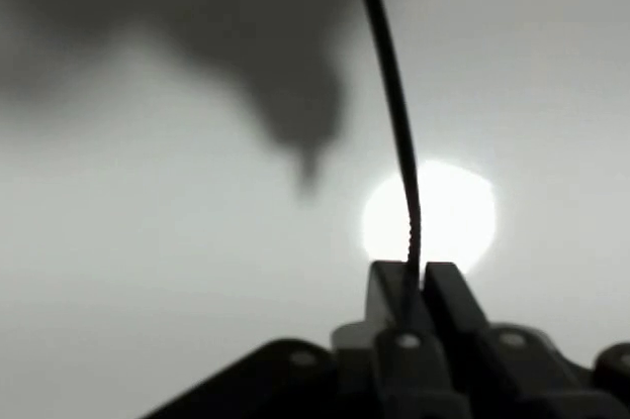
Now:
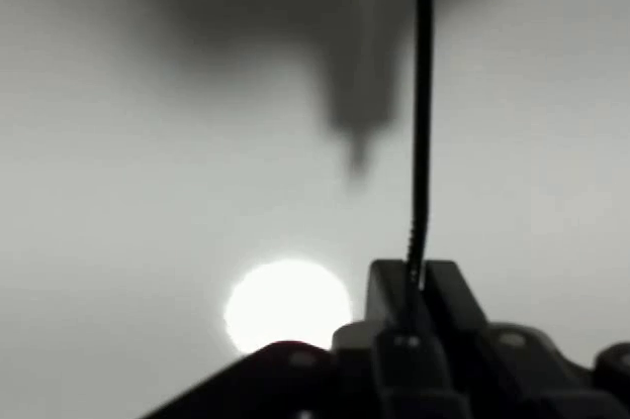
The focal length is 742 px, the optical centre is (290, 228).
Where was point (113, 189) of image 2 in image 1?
[165, 107]
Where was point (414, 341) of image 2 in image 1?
on the gripper
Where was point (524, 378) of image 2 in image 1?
on the gripper
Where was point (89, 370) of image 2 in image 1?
[216, 300]
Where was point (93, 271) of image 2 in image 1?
[180, 199]
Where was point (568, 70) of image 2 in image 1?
out of view
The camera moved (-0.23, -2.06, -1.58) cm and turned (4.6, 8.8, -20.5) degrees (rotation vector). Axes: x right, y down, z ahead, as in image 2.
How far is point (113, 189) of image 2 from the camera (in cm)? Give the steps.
Same point in image 1: (165, 107)
Lens distortion: small
Without the rotation = (165, 107) rotated by (-4.6, -8.8, 20.5) degrees = (90, 106)
Parallax in y = 106 − 189 = -83 px
Pixels from centre = 106 − 228 = -122 px
Depth = (focal length × move down − pixels from centre × move ahead) / parallax = (742 × (-2.06) − (-122) × (-1.58)) / (-83) = (-1528.52 − 192.76) / (-83) = -1721.28 / (-83) = 20.7 cm
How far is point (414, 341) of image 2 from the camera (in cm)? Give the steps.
Same point in image 1: it moves with the camera, so can't triangulate
Depth ≈ 12.7 cm
